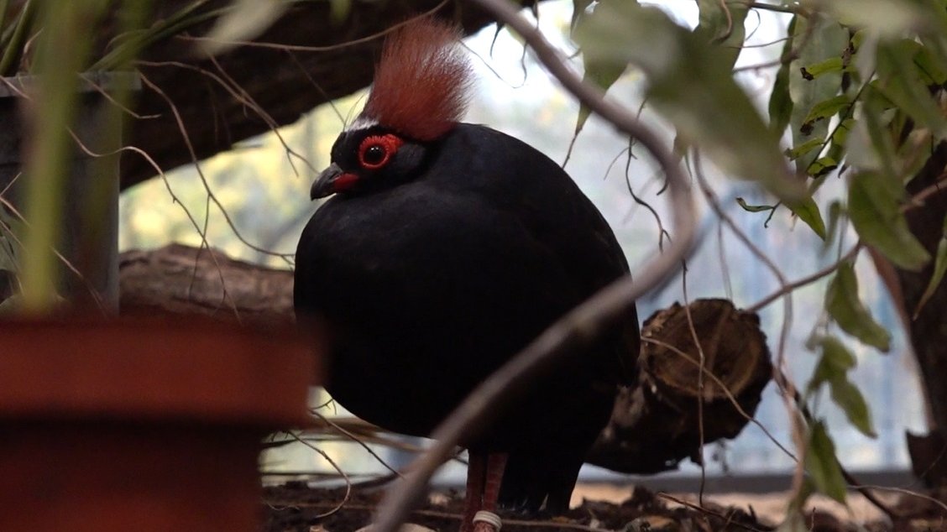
**What is the distance between the camera and the cut log @ 635,414, in centimeters? Roughly is fine. Reply in plain English.**
Looking through the camera, the cut log @ 635,414 is about 93 centimeters away.

**What's the minimum gripper opening that fits around the cut log @ 635,414, in centimeters? Roughly is fine. Reply in plain English.**
Edge to edge, the cut log @ 635,414 spans 9 centimeters.

